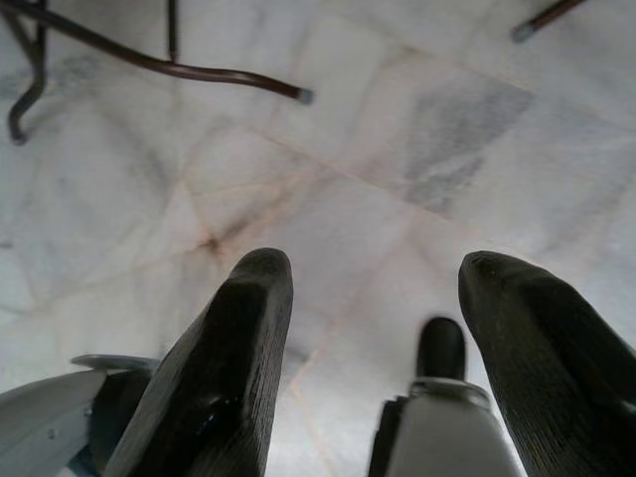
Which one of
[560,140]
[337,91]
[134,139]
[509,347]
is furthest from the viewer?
[134,139]

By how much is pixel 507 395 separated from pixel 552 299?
0.075 feet

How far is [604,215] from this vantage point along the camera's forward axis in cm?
59.4

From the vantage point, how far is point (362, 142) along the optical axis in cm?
69.4

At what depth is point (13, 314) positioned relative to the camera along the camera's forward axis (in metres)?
0.823

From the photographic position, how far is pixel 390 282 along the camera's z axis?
2.132ft

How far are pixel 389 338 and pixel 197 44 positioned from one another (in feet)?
2.264

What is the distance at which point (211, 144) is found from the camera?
764 millimetres

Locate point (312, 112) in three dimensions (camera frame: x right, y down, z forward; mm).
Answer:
(-10, -221, 721)

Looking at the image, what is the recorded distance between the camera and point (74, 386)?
0.321 metres

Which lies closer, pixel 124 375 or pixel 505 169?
pixel 124 375

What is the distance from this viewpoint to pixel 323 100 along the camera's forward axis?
722mm

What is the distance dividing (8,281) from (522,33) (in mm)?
1089

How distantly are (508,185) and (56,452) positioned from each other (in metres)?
0.641

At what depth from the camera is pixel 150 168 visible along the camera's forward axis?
0.797 m

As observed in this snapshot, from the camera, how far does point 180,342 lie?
67mm

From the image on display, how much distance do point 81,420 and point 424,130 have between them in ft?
1.990

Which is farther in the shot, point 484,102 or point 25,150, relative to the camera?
point 25,150

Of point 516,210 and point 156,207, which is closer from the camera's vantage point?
point 516,210

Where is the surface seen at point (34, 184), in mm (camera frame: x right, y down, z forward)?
(-609, -111, 855)

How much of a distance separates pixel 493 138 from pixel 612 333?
0.656 meters

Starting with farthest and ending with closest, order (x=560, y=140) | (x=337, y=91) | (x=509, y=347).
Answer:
(x=337, y=91) > (x=560, y=140) > (x=509, y=347)

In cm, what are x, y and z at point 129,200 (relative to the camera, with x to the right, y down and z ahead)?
(-37.6, -7.1, 79.8)
